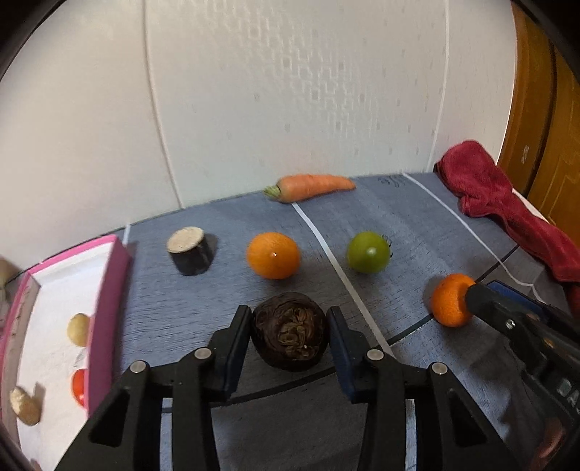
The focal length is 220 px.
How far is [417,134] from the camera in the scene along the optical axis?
26.3 cm

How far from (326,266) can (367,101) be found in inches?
8.24

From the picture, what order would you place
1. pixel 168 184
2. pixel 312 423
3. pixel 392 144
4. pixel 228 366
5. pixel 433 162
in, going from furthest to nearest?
pixel 433 162 → pixel 392 144 → pixel 168 184 → pixel 312 423 → pixel 228 366

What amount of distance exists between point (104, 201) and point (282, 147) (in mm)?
221

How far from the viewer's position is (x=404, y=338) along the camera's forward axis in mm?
128

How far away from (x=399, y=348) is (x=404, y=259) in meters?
0.083

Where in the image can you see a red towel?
(508, 207)

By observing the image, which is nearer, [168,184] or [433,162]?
[168,184]

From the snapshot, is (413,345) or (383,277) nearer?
(413,345)

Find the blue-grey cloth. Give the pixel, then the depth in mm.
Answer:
[417,232], 203 mm

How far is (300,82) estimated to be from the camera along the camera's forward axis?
18.0 centimetres

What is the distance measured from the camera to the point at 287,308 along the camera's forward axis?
10.8 cm

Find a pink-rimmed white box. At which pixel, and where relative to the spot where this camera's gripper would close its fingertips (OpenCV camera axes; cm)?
(109, 290), offset (-14.3, -0.5, 0.4)

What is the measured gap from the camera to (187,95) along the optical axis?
157mm

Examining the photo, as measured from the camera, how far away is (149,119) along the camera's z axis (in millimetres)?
157

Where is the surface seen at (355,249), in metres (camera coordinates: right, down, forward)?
(0.049, -0.003, 0.156)

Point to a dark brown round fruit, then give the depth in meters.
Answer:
(290, 332), 0.100 meters

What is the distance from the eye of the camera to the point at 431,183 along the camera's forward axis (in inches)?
11.21

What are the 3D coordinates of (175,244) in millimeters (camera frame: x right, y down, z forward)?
(-90, -6, 161)

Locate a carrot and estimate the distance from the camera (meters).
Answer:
(312,187), 0.231 meters

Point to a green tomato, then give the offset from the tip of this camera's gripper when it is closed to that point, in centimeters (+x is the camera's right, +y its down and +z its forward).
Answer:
(369, 252), offset (5.8, -3.5, 2.1)

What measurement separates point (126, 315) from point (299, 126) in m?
0.250

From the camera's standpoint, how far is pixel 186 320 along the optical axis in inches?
5.58
